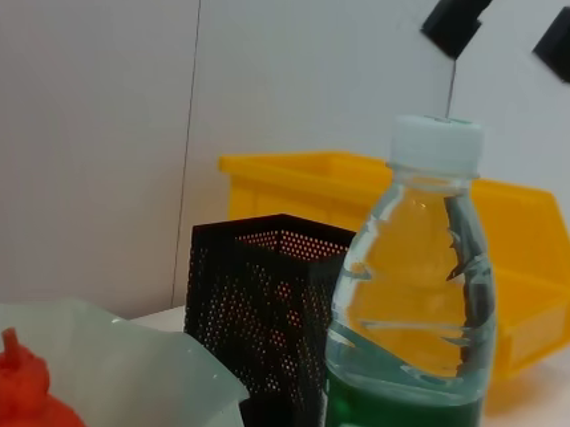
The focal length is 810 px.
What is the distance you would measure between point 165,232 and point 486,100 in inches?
17.18

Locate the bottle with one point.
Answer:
(409, 352)

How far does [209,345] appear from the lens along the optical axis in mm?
385

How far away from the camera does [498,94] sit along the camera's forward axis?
867 millimetres

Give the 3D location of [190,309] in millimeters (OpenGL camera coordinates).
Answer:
(-45, -46, -390)

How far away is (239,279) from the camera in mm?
369

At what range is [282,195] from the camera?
1.728 ft

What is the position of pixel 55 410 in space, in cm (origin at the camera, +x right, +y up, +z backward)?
(-8.7, -7.4, -30.7)

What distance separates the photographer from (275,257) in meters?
0.354

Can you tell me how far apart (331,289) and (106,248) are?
23.7 cm

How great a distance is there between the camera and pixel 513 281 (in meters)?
0.564

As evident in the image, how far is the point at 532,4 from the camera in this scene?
0.837 meters

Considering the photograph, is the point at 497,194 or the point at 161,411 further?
the point at 497,194

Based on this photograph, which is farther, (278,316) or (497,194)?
(497,194)

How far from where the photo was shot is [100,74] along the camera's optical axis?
1.687ft

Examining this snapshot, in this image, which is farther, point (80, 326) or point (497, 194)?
point (497, 194)

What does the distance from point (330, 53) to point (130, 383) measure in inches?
15.82

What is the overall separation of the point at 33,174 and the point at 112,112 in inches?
2.74
